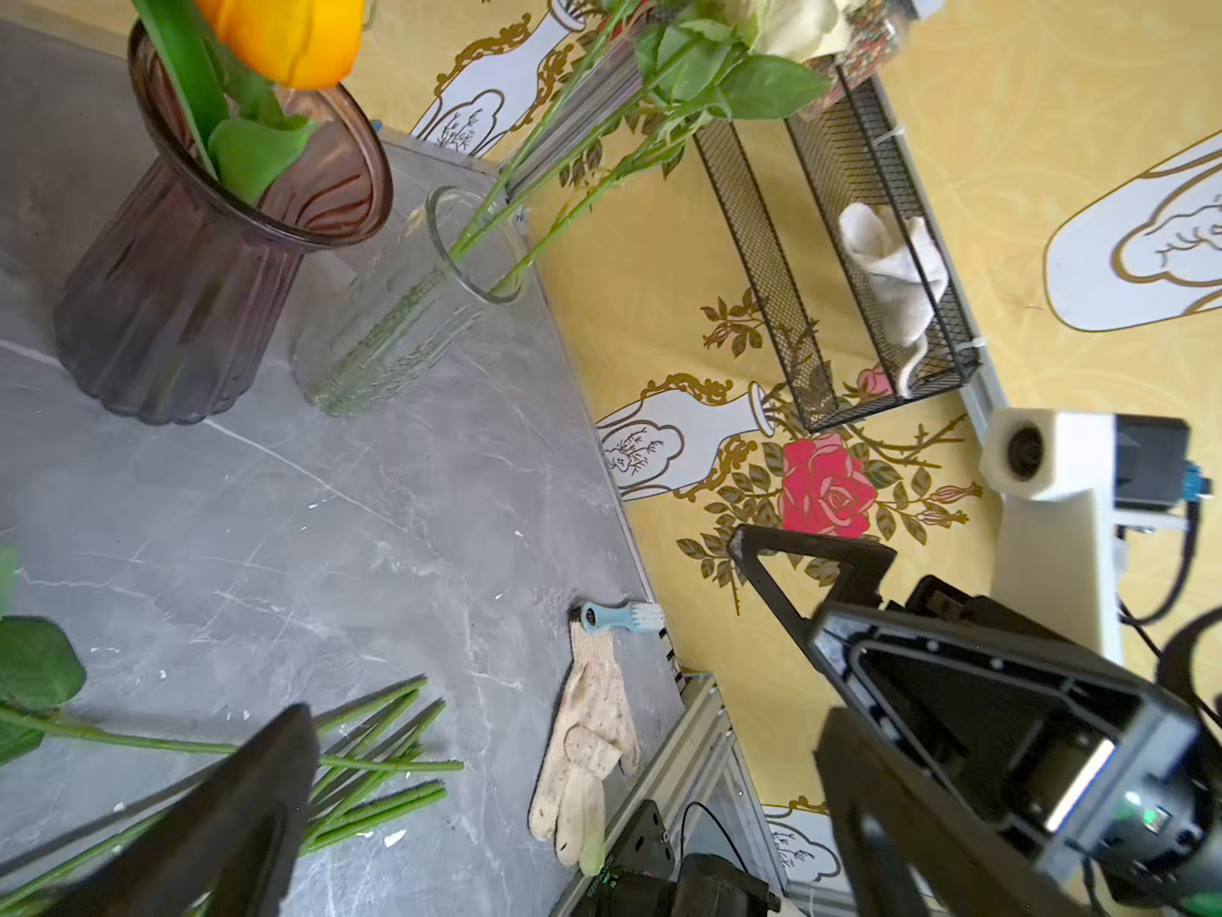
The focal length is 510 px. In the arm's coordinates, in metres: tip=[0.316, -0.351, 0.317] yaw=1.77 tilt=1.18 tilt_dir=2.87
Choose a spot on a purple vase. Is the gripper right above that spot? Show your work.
Purple vase: at (166, 313)
Going straight down, the gripper lands at: (145, 740)
Error right in the image: about -0.069 m, after correcting for the viewing angle (in raw pixels, the point is right of the landing spot)
Error up in the image: about 0.179 m
Image right, in the arm's axes = (cos(yaw), sin(yaw)) = (cos(1.77), sin(1.77)) = (-0.198, 0.980)
Image up, in the arm's axes = (-sin(yaw), cos(yaw)) = (-0.980, -0.198)
Move = error right * image right + error up * image up = -0.069 * (-0.198, 0.980) + 0.179 * (-0.980, -0.198) = (-0.162, -0.103) m
Goal = tip + move = (0.316, -0.351) + (-0.162, -0.103) = (0.154, -0.454) m
Distance to move = sqrt((-0.162)^2 + (-0.103)^2) = 0.192 m
Lined up (within 0.02 m)? 0.192 >= 0.02, so no
